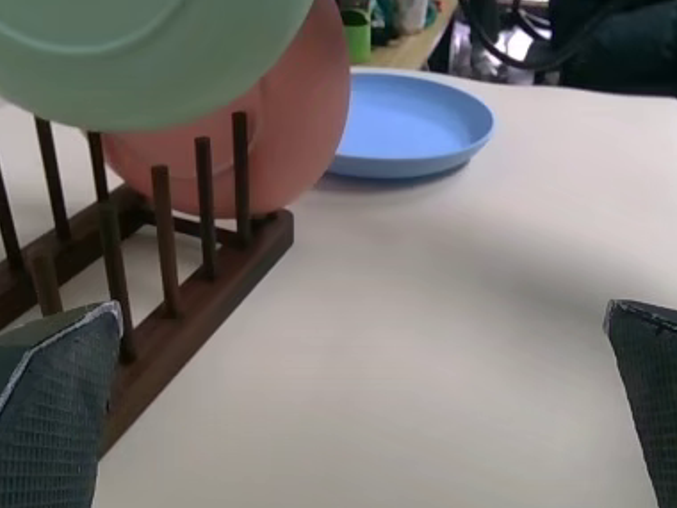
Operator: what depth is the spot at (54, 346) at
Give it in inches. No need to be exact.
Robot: 3
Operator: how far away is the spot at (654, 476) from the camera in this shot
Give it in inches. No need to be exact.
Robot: 4
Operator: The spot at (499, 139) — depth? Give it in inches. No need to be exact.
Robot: 23
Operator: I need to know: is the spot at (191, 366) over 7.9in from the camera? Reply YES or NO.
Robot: YES.
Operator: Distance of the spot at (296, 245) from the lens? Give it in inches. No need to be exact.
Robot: 17
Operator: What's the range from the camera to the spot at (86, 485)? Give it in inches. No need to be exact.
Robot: 3
